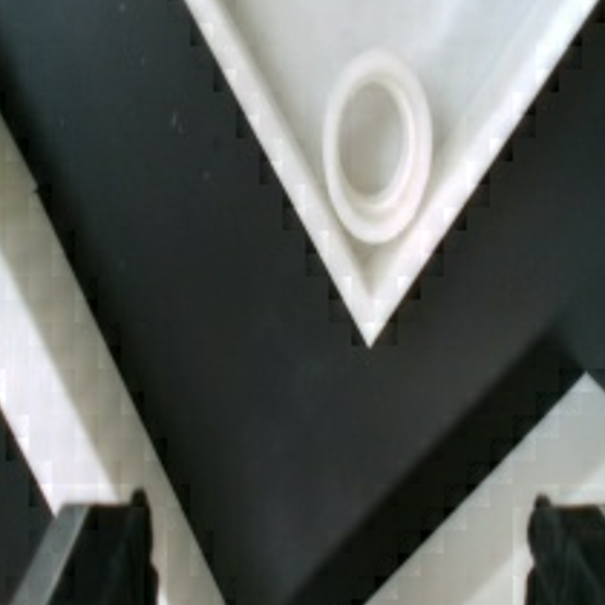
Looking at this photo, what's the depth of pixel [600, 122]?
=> It's 161 mm away.
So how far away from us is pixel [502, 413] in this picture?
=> 176 mm.
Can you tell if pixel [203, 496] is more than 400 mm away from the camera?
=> no
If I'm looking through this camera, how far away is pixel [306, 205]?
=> Its depth is about 136 mm.
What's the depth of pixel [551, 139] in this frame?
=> Its depth is about 162 mm.
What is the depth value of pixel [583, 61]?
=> Looks like 158 mm.
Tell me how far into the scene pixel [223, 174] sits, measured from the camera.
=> That's 166 mm.
